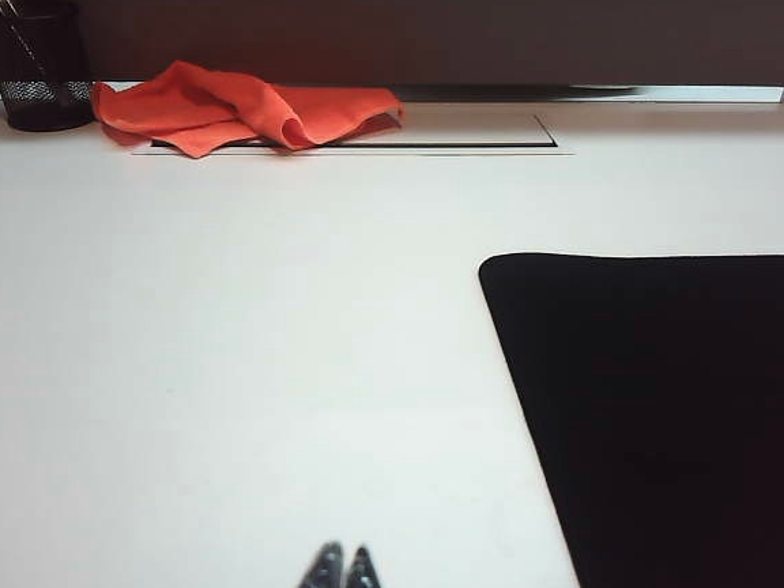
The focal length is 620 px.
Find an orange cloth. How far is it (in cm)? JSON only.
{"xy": [196, 109], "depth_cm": 60.2}
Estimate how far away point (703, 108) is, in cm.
69.8
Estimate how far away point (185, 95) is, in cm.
61.9
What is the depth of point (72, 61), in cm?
57.5
